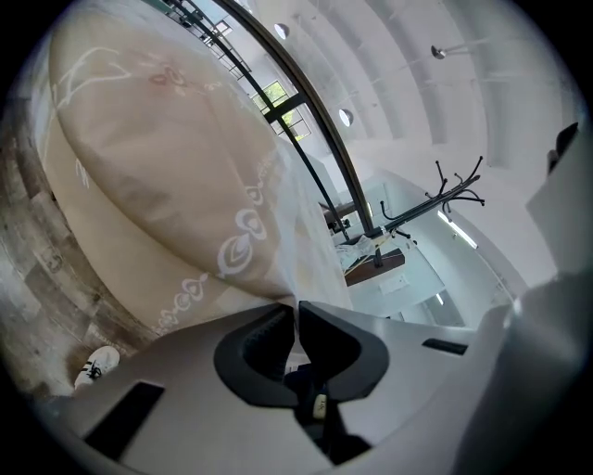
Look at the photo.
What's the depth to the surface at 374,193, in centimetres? 332 cm.
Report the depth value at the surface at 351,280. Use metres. 1.50 m.
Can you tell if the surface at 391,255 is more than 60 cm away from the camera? Yes.
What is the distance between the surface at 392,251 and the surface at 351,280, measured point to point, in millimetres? 558 mm.
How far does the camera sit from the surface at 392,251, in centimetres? 136 cm.
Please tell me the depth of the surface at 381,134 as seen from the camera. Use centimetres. 331 cm.
